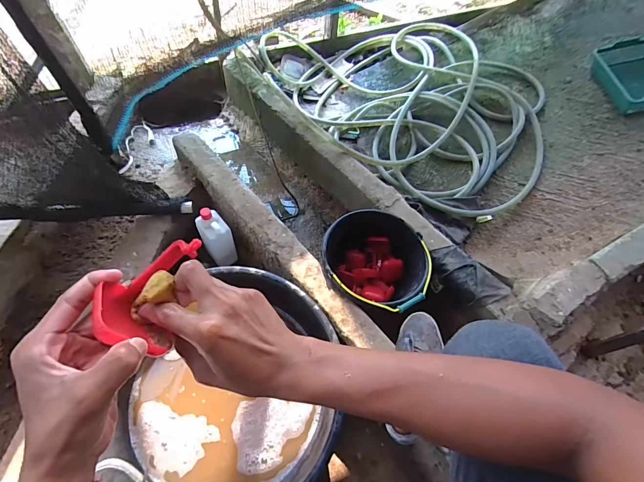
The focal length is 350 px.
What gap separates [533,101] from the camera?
1.294 m

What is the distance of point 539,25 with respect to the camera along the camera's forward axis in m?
1.505

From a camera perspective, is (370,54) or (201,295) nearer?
(201,295)

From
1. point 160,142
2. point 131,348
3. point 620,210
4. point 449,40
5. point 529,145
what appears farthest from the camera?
point 449,40

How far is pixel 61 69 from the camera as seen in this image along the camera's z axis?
98.8 centimetres

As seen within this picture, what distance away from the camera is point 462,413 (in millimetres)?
257

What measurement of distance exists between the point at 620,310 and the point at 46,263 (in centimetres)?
176.9

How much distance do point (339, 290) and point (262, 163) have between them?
0.740 meters

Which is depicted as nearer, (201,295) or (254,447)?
(201,295)

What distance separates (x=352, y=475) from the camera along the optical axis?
0.866 meters

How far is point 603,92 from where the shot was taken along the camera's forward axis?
126.5 cm

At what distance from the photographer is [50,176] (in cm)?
87.2

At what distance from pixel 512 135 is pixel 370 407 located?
1279 millimetres

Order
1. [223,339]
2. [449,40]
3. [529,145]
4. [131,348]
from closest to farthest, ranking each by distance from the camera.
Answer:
[131,348] < [223,339] < [529,145] < [449,40]

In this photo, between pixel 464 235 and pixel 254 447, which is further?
pixel 464 235

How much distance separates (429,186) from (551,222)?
1.287ft

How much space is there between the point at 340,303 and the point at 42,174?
0.810 meters

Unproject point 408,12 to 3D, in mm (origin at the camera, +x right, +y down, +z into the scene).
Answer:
(503, -1336, 2014)

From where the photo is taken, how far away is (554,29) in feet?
4.833

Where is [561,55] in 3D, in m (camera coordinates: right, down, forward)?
(0.964, -0.746, 1.388)

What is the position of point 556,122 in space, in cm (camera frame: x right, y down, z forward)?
(85.8, -43.3, 126.1)

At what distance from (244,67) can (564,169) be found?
1.179 m

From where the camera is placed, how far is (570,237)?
3.477 ft
